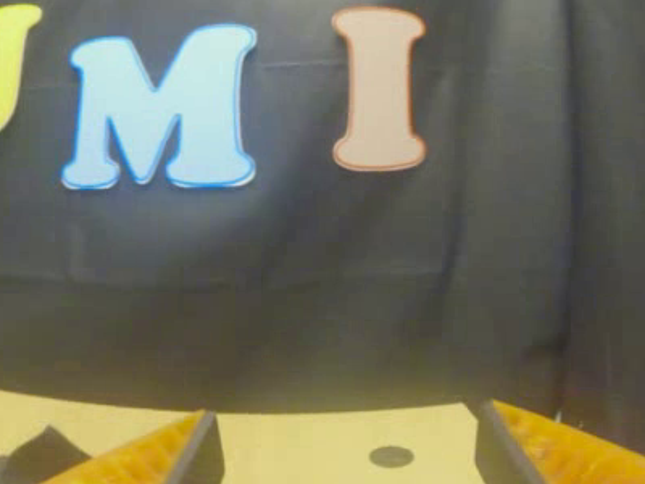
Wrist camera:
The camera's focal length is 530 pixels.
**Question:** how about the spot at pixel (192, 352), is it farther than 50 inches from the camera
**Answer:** no

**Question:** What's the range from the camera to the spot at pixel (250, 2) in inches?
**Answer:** 33.1 inches

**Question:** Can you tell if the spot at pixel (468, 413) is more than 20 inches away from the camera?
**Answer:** yes

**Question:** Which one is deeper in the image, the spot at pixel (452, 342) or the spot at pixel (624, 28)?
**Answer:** the spot at pixel (452, 342)

